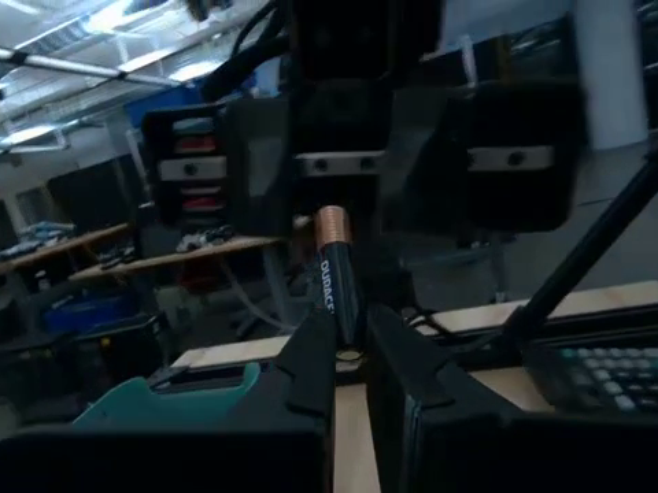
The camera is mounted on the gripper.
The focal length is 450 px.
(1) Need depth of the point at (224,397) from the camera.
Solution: 0.514 m
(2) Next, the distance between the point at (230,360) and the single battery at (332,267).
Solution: 0.638 m
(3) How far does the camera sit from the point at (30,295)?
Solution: 2.964 m
